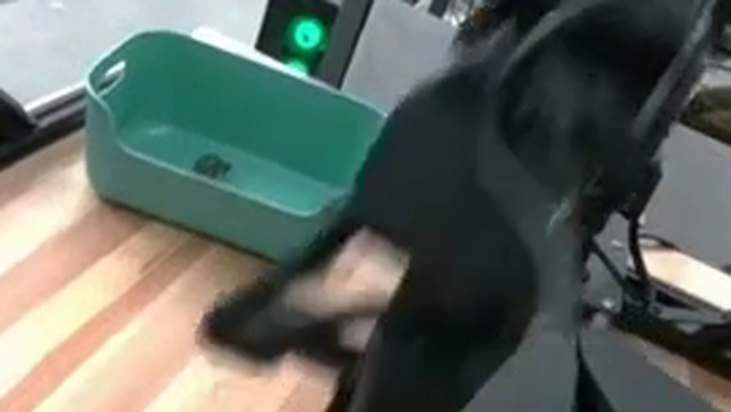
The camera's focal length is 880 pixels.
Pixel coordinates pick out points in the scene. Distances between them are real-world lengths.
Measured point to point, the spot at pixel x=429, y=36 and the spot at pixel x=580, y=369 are 1622 millimetres apart.
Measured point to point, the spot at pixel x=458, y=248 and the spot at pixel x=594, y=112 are 69 millimetres apart.
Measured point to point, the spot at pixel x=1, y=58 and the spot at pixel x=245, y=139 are 2082 millimetres apart.
